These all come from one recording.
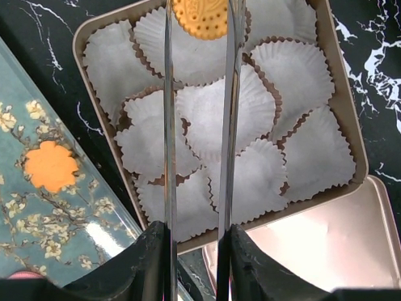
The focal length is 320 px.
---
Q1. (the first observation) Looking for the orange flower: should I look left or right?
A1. left

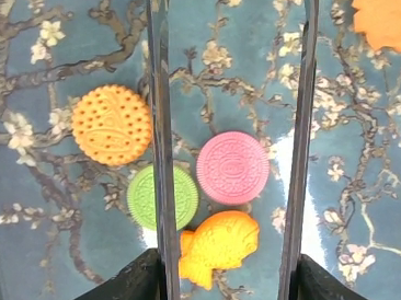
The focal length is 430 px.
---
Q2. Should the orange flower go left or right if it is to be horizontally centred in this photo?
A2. left

